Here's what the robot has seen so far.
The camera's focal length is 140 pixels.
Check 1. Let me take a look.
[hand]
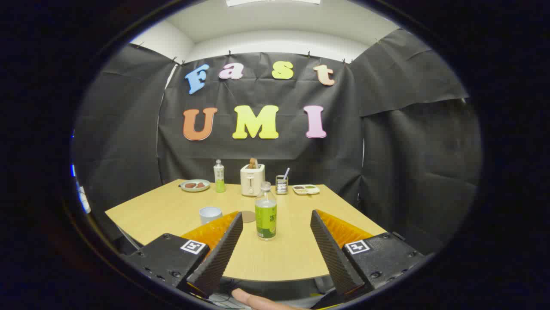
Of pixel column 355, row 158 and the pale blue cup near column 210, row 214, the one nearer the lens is the pale blue cup near column 210, row 214.
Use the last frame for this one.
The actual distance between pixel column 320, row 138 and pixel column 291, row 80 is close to 62.7 centimetres.
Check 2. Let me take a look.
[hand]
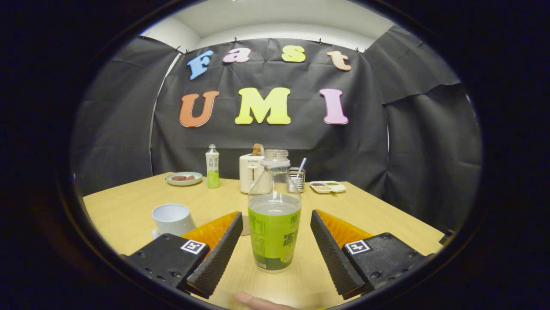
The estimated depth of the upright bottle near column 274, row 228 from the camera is 12.6 centimetres.
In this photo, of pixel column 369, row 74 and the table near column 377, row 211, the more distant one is pixel column 369, row 74.
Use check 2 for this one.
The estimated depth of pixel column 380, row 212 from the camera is 31.7 centimetres.
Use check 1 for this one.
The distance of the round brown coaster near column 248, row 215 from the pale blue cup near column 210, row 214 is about 17.6 centimetres.
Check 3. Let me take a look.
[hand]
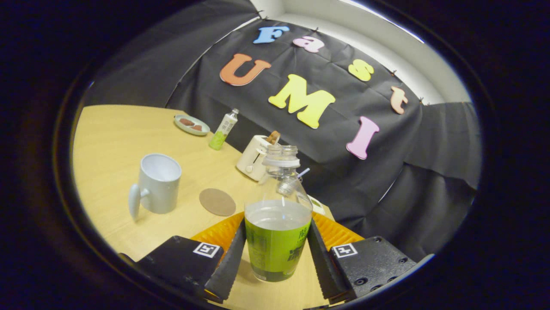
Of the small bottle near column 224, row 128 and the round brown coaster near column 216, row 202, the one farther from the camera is the small bottle.
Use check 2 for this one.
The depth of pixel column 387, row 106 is 70.6 centimetres.
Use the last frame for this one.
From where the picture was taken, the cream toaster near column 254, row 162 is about 51.2 centimetres away.
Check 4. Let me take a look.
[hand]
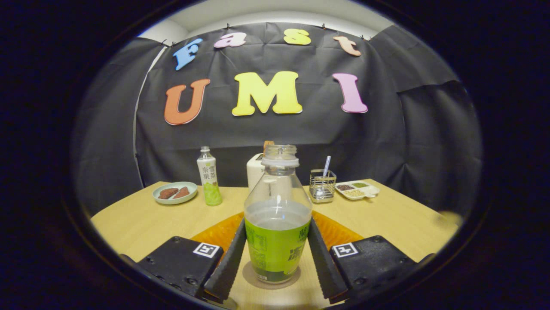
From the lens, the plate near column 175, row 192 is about 44.5 centimetres away.
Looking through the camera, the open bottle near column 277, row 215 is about 10.0 centimetres away.
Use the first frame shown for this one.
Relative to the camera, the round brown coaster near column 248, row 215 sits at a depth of 50.5 centimetres.
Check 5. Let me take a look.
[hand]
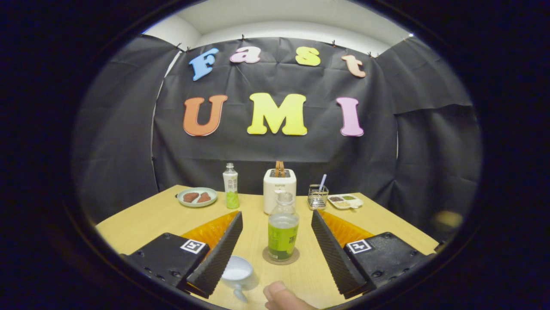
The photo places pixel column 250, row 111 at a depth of 77.3 centimetres.
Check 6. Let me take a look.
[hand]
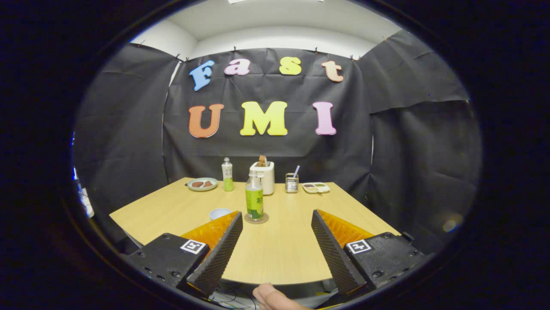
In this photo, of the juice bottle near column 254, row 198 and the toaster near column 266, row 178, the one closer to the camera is the juice bottle.
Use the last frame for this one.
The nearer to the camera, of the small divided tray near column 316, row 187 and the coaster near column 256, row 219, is the coaster.
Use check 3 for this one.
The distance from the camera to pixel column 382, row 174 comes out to 76.5 centimetres.
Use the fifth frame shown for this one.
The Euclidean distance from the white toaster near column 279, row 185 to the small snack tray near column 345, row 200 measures 37.6 centimetres.
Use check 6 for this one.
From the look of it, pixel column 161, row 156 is 92.0 centimetres from the camera.
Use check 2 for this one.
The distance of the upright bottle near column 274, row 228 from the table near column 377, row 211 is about 39.6 centimetres.
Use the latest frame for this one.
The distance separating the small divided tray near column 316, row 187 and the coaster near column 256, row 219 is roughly 47.0 centimetres.
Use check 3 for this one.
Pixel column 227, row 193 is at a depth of 38.1 centimetres.
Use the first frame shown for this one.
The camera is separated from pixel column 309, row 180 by 105.6 centimetres.
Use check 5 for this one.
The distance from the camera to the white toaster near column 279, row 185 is 49.7 centimetres.
